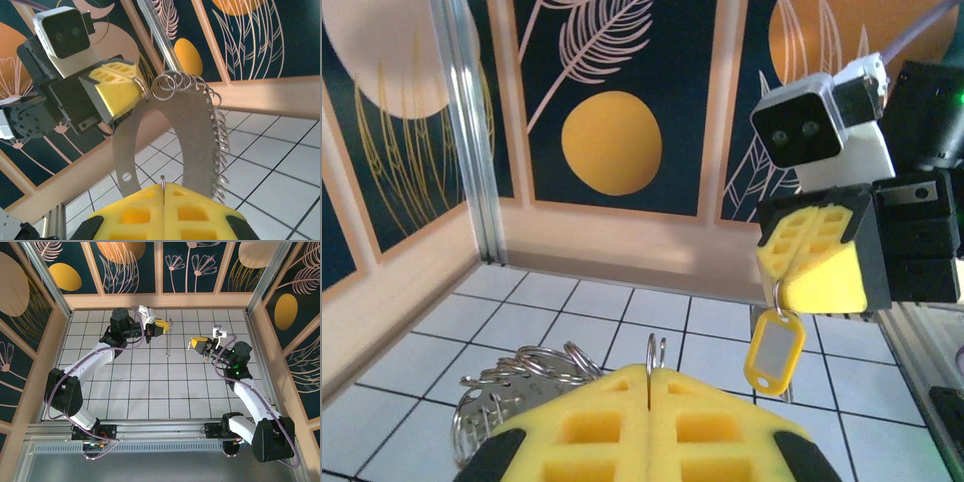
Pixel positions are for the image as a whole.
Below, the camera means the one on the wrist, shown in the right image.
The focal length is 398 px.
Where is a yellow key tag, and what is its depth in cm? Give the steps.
Pixel: (775, 352)
Opposite edges: (750, 344), (798, 359)
Size in the image = √((798 - 750)² + (359 - 344)²) = 50 px
Actual size ≈ 2.2 cm
Distance from the camera = focal length · actual size / size in the image = 398 · 2.2 / 50 = 17.5 cm
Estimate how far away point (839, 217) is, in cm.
20.1
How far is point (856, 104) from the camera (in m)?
0.205
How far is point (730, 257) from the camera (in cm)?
73.1
